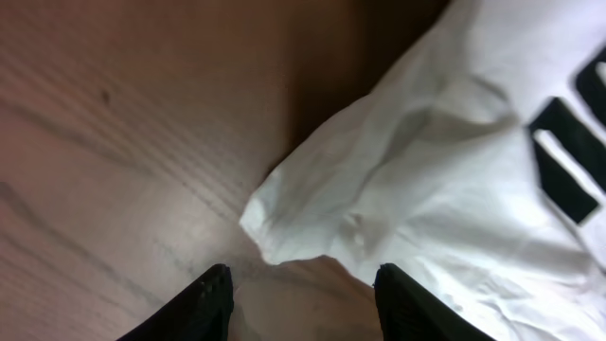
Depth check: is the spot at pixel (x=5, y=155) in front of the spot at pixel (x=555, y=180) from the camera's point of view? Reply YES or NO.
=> YES
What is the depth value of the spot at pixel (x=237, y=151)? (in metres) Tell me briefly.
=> Relative to the camera, the spot at pixel (x=237, y=151) sits at a depth of 0.187 meters.
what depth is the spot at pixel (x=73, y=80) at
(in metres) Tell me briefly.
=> From the viewpoint of this photo, the spot at pixel (x=73, y=80) is 0.172 meters away.
